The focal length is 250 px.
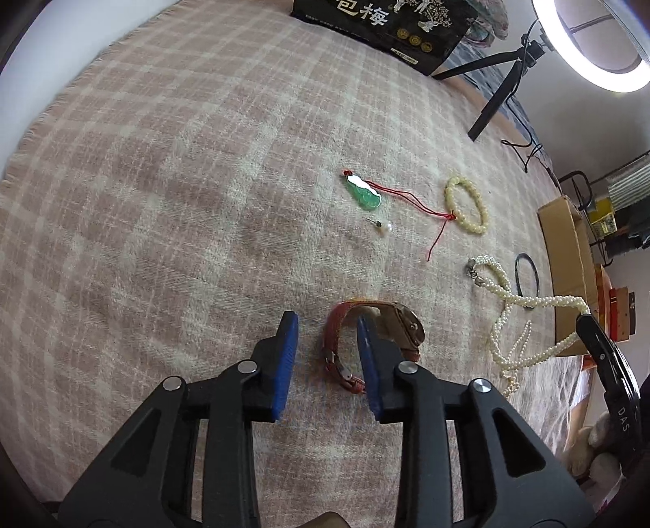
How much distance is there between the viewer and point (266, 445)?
0.109m

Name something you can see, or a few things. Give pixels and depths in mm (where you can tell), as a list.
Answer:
- wristwatch (377, 329)
- green pendant (363, 193): 172 mm
- checked blanket (183, 202): 125 mm
- small pearl stud (384, 228): 171 mm

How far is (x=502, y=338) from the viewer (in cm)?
19.3

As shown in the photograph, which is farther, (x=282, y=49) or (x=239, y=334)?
(x=282, y=49)

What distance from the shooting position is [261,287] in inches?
5.15

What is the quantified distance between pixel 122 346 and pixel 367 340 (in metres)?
0.127

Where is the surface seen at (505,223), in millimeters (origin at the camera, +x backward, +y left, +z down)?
(-244, -217, -39)

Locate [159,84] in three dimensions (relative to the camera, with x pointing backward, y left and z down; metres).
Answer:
(-0.133, 0.134, -0.139)

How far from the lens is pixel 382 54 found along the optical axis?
0.261 meters

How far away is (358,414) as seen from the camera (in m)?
0.131

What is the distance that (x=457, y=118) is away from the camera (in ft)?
0.909

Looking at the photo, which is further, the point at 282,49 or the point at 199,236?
the point at 282,49

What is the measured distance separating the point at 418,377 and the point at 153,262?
0.441 ft

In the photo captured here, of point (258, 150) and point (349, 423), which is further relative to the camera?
point (258, 150)

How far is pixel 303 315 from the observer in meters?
0.136

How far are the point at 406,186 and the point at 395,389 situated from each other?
0.164 meters

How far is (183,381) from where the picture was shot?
0.061 meters

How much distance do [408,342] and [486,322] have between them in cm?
11.2
